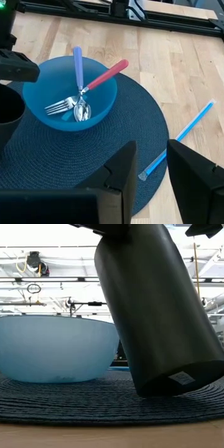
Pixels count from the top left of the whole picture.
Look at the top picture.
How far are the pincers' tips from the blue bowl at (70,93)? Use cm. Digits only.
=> 37.1
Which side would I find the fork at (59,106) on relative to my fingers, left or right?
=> left
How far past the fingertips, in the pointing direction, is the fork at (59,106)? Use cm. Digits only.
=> 29.8
